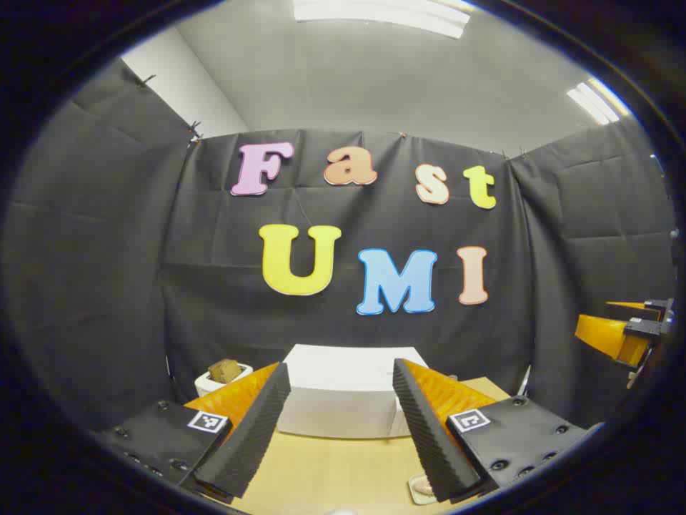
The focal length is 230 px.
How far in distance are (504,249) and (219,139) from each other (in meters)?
1.814

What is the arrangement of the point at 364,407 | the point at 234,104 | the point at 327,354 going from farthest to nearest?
1. the point at 234,104
2. the point at 327,354
3. the point at 364,407

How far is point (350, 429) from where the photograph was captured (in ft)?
1.554

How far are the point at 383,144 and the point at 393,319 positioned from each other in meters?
1.068

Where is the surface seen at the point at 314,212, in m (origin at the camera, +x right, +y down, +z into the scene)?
(-0.132, -0.237, 1.021)

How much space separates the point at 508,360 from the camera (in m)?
0.930

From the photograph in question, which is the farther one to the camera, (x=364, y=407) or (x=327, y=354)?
(x=327, y=354)

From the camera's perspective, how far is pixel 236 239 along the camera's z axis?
93.5 cm

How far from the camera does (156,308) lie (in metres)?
0.743

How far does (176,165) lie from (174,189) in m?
0.177

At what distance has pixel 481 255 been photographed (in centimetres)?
103.5

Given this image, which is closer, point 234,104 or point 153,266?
point 153,266

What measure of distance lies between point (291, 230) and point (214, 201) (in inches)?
17.25

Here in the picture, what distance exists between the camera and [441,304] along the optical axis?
3.260 feet

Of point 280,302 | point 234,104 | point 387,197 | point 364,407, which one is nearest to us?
point 364,407

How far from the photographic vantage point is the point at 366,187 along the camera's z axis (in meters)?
1.069

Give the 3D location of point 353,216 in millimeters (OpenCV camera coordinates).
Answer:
(48, -215, 1034)

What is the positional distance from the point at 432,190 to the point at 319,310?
89.3 centimetres

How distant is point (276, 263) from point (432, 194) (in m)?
0.868

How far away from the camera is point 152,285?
0.744 meters

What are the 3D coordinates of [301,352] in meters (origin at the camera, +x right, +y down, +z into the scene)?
(-0.138, 0.365, 0.698)

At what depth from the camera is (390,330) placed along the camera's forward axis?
95.9 centimetres

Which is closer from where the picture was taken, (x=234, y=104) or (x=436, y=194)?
(x=436, y=194)
